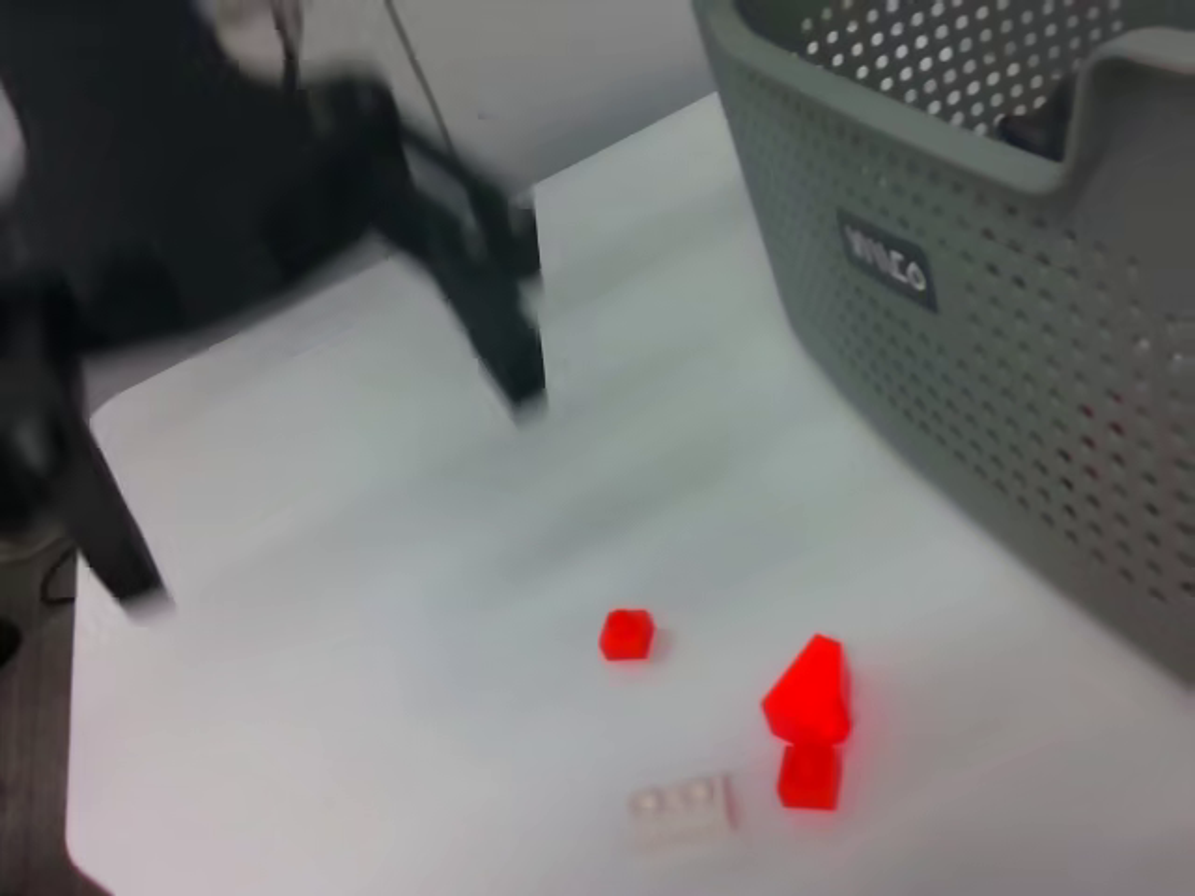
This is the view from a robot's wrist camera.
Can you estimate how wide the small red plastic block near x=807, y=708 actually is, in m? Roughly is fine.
0.02 metres

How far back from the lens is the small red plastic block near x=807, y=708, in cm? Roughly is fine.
34 centimetres

